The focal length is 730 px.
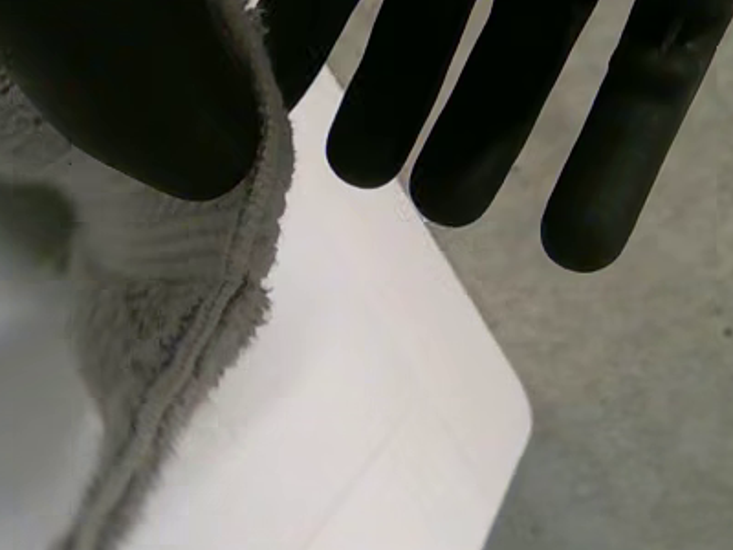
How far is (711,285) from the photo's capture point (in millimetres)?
641

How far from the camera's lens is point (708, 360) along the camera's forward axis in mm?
671

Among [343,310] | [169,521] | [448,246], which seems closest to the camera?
[169,521]

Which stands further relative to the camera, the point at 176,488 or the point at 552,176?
the point at 552,176

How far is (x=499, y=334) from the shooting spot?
0.77 m

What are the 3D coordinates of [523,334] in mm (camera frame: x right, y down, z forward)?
(162, 61, 754)

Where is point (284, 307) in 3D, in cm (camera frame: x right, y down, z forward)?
(-5.8, 2.2, 51.2)

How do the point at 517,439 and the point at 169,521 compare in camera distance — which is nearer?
the point at 169,521

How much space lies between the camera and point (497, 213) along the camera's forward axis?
0.72m

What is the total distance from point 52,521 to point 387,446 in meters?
0.27

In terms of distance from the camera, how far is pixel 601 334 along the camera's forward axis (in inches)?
28.06

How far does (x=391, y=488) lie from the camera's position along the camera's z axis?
0.53 metres

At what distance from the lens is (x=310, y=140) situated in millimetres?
623

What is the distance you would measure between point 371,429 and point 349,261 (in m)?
0.14

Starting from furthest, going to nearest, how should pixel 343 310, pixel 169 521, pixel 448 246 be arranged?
pixel 448 246, pixel 343 310, pixel 169 521

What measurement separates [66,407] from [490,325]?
496 mm

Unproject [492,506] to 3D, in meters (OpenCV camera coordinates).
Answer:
(0.108, 0.199, 0.631)

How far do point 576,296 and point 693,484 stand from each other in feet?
0.73

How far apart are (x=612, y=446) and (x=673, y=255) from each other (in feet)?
0.73

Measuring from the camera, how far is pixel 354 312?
576 mm

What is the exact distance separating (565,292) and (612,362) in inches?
3.28

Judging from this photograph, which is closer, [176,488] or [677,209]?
[176,488]

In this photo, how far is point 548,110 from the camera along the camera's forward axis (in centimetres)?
66.4
